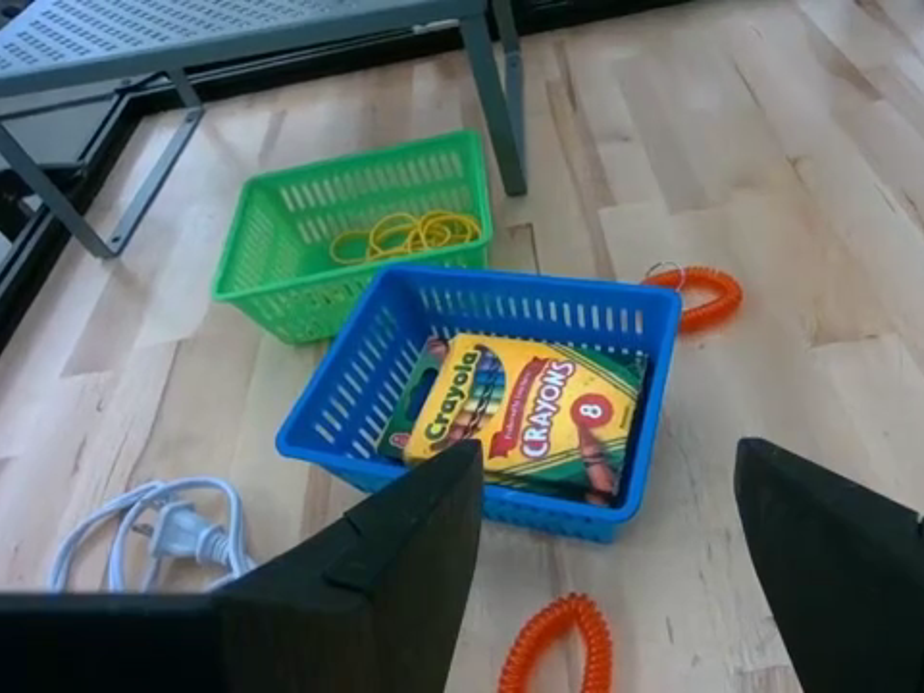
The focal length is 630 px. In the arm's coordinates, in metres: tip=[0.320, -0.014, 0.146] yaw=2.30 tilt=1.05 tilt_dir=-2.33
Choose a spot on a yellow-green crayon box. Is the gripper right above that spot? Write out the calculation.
Yellow-green crayon box: at (524, 407)
Where the gripper would land: (648, 678)
Offset right in the image ≈ -0.044 m
Offset up in the image ≈ 0.102 m
Image right, in the arm's axes = (cos(yaw), sin(yaw)) = (cos(2.30), sin(2.30)) = (-0.666, 0.746)
Image up, in the arm's axes = (-sin(yaw), cos(yaw)) = (-0.746, -0.666)
Move = offset right · image right + offset up · image up = -0.044 · (-0.666, 0.746) + 0.102 · (-0.746, -0.666) = (-0.047, -0.101) m
Goal = tip + move = (0.320, -0.014) + (-0.047, -0.101) = (0.273, -0.115) m
Distance to move = √((-0.047)² + (-0.101)²) = 0.111 m
Lined up (within 0.02 m)? 0.111 ≥ 0.02, so no
